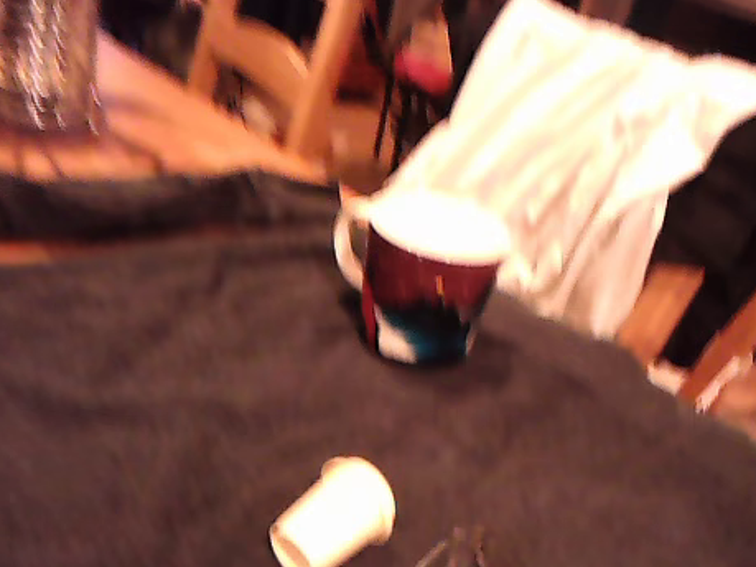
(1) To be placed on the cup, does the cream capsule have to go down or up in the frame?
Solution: Up
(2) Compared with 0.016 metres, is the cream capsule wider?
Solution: Yes
